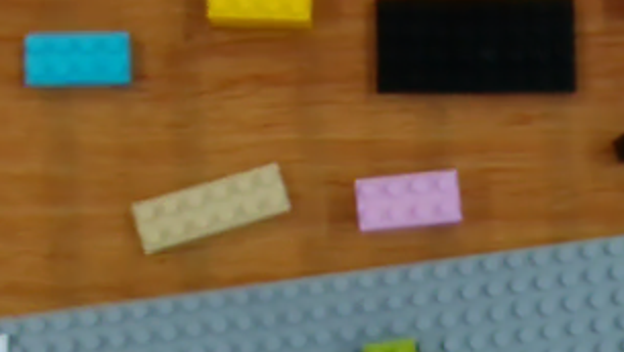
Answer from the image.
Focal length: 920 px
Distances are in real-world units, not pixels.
- Report the point-to-point distance between the spot at pixel (50,183) and the spot at pixel (573,123). Round it. Spell it out.
- seventeen centimetres
- If I'm looking through this camera, how far away is the spot at pixel (391,52)? Round it. Spell it out.
- thirty centimetres
- Camera distance of the spot at pixel (127,64)? Round it. Spell it out.
- thirty-one centimetres
- How far does the spot at pixel (56,308) lie from the point of view of this shot? Round it. Spell it out.
- thirty centimetres
- Checking: how far is the spot at pixel (127,64) from the spot at pixel (99,318)? Round it. Spell it out.
- eight centimetres
- What distance is the spot at pixel (99,318) from the camera at? Round it. Spell it out.
- twenty-nine centimetres
- Can you tell how far the spot at pixel (573,123) is from the camera? Round it. Spell it out.
- thirty centimetres
